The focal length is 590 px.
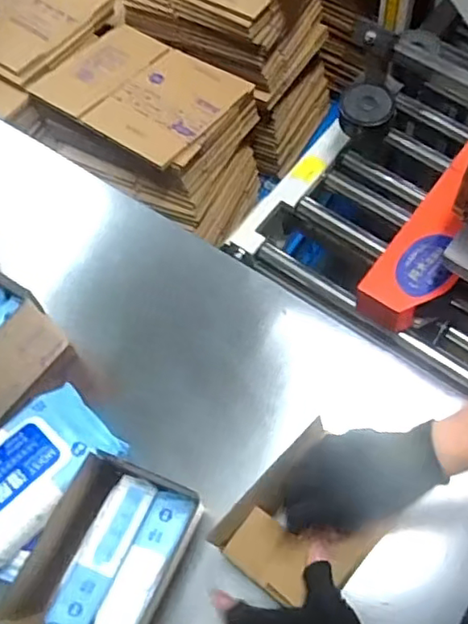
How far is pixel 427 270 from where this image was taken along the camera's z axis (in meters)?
0.71

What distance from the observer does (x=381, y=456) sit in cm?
48.5

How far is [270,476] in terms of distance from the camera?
1.745ft

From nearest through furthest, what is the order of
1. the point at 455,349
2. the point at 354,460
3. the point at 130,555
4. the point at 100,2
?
the point at 354,460 → the point at 130,555 → the point at 455,349 → the point at 100,2

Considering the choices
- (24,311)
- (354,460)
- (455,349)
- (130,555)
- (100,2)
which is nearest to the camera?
(354,460)

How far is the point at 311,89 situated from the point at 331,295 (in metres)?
0.58

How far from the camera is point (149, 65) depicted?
101.6 centimetres

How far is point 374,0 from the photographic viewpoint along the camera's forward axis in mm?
1065

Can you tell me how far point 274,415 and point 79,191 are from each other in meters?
0.46

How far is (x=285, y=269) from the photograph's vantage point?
82.3 cm

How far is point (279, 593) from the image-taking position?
50.9 cm

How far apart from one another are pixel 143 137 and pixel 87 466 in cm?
54.3

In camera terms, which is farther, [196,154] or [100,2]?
[100,2]

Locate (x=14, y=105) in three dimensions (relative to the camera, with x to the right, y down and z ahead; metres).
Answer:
(-0.336, -0.325, 1.037)

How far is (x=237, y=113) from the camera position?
100.9 cm

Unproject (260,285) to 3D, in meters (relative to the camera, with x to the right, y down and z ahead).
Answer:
(0.040, -0.034, 0.797)

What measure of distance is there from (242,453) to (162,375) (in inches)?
5.29

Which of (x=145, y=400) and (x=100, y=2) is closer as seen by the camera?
(x=145, y=400)

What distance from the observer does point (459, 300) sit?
78.3 cm

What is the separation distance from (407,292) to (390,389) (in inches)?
5.09

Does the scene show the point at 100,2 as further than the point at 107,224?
Yes

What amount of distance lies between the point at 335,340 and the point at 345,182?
0.865ft

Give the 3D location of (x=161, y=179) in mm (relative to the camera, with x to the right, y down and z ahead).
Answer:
(-106, -206, 984)
